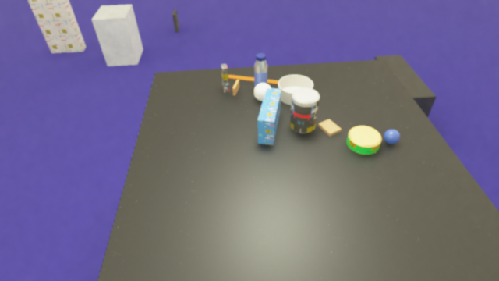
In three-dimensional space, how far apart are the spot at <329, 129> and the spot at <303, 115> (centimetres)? 9.7
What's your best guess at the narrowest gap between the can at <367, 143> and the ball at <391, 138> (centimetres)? 1.5
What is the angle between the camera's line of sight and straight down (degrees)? 48
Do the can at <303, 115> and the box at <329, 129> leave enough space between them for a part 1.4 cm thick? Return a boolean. False
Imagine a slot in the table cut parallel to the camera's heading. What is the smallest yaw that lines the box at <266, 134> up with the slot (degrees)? 12
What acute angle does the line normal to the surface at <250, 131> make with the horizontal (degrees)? 90
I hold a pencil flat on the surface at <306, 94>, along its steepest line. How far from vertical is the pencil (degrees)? 90
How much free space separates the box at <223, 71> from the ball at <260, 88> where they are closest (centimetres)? 9.2
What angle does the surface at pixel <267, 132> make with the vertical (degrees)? 0
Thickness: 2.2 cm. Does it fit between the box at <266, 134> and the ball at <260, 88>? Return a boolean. True
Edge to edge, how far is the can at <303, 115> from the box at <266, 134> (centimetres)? 3.6
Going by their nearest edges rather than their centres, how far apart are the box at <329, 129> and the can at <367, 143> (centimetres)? 3.2
